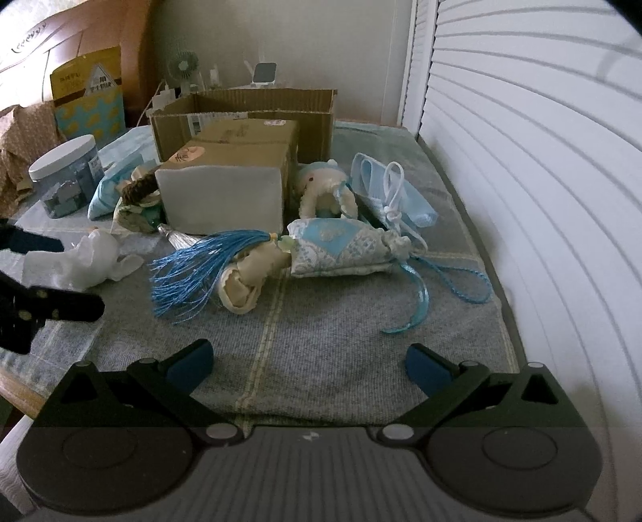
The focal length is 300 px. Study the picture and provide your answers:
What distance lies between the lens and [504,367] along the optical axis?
145 mm

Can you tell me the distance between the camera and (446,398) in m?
0.068

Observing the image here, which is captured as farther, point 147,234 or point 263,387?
point 147,234

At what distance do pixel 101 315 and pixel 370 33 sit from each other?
1.054m

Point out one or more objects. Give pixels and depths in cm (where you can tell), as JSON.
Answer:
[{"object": "slatted shutter", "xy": [542, 161], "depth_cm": 15.2}, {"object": "light blue pouch", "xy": [395, 193], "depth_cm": 19.3}, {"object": "blue-tasselled brocade sachet", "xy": [333, 249], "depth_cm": 17.3}, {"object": "open carton", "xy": [249, 109]}, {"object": "cream plush toy", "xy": [327, 197], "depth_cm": 20.7}, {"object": "closed cardboard box", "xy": [229, 181], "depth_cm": 19.4}]

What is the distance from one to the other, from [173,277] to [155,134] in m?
0.251

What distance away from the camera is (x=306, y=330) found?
0.544ft

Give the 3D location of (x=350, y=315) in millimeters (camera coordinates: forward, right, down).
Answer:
(172, 23, 23)

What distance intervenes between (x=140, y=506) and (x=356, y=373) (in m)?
0.125

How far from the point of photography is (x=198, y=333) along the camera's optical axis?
0.530 feet

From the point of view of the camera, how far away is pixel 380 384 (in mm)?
141

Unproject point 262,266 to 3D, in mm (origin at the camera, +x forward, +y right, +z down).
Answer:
(165, -27, -5)

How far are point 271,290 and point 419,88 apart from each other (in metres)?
0.518

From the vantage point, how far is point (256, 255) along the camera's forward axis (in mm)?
166

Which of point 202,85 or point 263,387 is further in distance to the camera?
point 202,85

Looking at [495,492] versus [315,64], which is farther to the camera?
[315,64]

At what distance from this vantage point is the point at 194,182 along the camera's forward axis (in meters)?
0.195

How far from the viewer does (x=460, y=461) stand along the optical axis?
4.1cm
